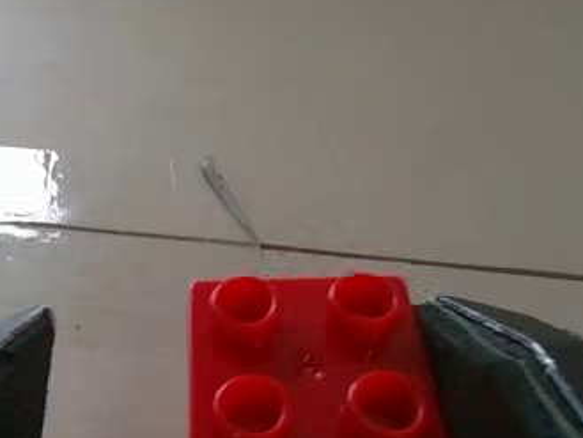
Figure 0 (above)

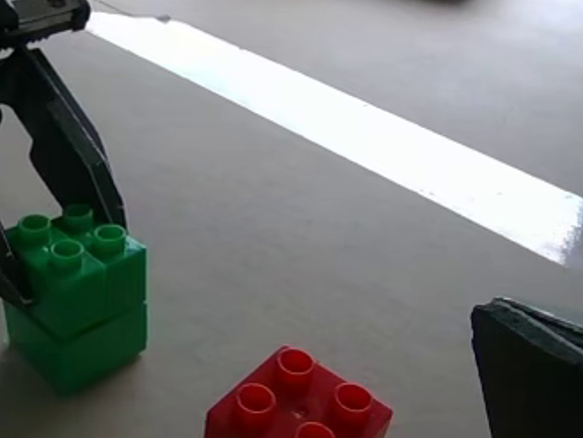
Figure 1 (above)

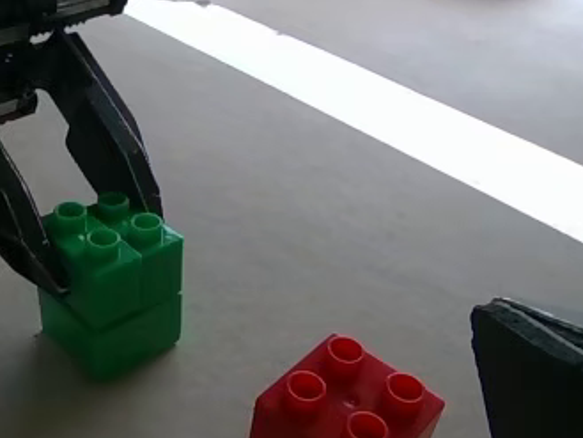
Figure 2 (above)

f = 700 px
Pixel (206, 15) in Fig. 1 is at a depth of 474mm.
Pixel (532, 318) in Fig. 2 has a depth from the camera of 94mm.
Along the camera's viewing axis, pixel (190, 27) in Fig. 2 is 418mm out.
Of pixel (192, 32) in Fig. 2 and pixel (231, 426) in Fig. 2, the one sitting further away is pixel (192, 32) in Fig. 2.
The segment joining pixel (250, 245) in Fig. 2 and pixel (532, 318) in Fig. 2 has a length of 169mm.
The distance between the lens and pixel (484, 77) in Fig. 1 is 444mm.
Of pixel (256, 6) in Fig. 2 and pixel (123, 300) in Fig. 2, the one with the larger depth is pixel (256, 6) in Fig. 2.
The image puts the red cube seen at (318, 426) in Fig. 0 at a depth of 86mm.
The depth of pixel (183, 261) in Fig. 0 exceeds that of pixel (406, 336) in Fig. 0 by 52mm.
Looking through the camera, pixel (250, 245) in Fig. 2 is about 256mm away.
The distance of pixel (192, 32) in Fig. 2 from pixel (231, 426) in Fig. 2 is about 281mm.
